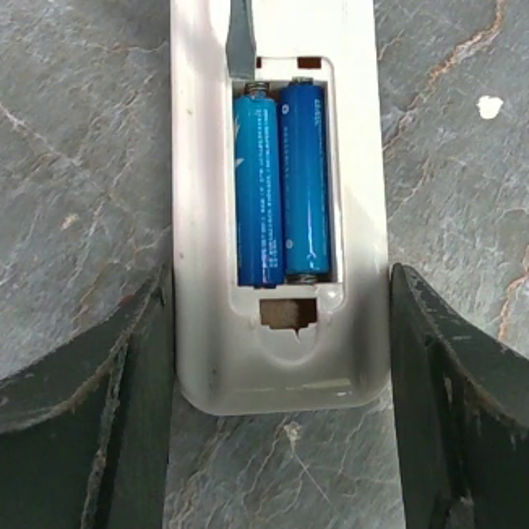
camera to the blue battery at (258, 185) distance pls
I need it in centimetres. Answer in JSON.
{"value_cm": 14.3}
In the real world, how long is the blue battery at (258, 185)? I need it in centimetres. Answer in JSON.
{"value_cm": 4.7}
